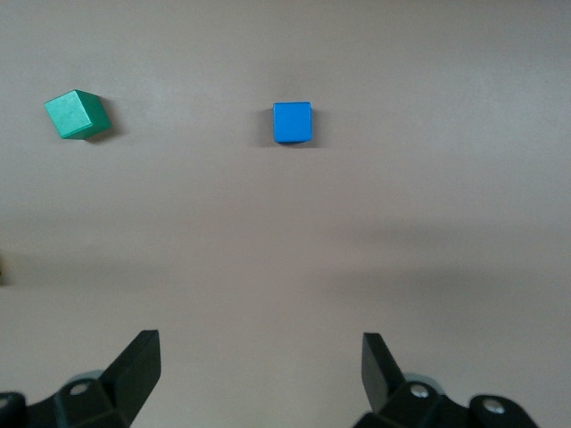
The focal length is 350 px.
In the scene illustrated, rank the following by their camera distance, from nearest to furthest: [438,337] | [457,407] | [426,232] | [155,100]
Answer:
[457,407] < [155,100] < [426,232] < [438,337]

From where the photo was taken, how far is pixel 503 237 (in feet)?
1.75

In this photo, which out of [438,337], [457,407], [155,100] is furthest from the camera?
[438,337]

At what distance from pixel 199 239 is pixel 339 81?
312mm

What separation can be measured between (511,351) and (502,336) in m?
0.03

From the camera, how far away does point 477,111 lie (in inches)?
19.54

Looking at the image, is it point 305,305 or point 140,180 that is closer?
point 140,180

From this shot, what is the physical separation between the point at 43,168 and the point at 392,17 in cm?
55.0

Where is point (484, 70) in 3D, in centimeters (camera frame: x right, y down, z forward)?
(28.0, -20.5, 48.6)

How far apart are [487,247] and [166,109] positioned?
529mm

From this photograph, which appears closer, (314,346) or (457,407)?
(457,407)

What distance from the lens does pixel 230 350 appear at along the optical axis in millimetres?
570

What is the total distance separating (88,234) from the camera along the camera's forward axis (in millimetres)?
531

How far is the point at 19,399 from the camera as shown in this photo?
123 millimetres

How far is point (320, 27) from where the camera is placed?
1.557ft

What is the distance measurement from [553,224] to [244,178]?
1.574ft

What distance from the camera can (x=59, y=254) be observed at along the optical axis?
53.7 cm

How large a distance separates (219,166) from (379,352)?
1.394ft

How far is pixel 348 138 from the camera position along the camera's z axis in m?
0.50

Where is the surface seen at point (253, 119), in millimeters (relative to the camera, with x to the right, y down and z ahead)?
(-49, -138, 498)

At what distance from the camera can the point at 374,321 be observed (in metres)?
0.56

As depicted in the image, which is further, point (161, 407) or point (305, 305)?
point (161, 407)

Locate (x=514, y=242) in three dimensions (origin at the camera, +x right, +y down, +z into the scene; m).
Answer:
(0.354, 0.043, 0.534)
